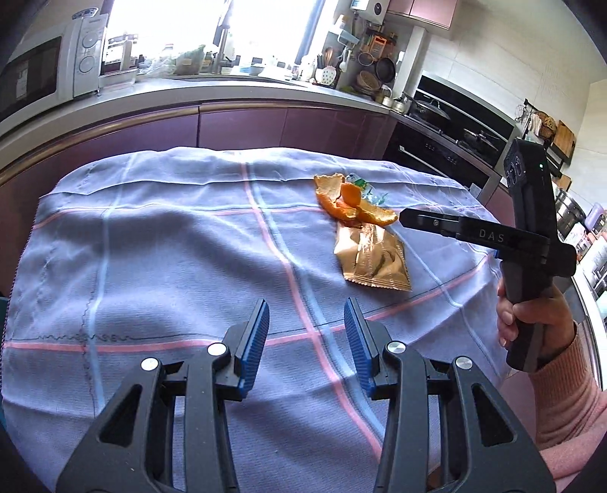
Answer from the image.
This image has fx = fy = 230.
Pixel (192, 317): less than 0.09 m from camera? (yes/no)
no
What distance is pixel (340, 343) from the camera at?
163 mm, roughly.
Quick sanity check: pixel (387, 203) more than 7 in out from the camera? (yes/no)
yes
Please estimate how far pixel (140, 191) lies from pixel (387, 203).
About 350 mm.
